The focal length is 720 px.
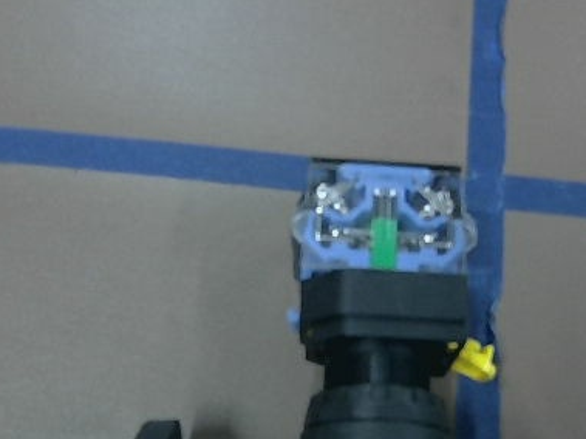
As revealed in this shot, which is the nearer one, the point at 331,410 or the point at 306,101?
the point at 331,410

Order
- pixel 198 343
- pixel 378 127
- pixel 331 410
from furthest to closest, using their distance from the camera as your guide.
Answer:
pixel 378 127 → pixel 198 343 → pixel 331 410

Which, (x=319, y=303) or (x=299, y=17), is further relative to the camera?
(x=299, y=17)

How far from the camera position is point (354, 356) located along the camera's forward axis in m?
0.139

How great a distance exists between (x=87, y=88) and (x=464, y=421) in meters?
0.127

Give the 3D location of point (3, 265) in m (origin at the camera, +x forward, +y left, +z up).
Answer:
(0.177, 0.069, -0.011)

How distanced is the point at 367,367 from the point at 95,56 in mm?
117

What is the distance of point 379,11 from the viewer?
204 mm

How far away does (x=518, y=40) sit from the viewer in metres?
0.199

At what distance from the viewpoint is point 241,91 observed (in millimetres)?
195

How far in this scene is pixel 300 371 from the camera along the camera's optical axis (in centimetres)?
16.4

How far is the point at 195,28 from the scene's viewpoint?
20.4 cm

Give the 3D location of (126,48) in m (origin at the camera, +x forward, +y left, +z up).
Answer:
(0.201, 0.045, 0.046)

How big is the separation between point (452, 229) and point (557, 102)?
0.067 m

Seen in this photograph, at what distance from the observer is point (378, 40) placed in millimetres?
200

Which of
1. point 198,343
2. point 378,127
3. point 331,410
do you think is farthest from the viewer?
point 378,127

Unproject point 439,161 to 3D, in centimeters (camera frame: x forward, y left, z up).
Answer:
(18.4, -3.8, 1.5)

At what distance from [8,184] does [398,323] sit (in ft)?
0.349

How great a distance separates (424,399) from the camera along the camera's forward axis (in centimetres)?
13.4

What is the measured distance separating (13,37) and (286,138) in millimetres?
80

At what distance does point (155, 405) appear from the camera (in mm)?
162
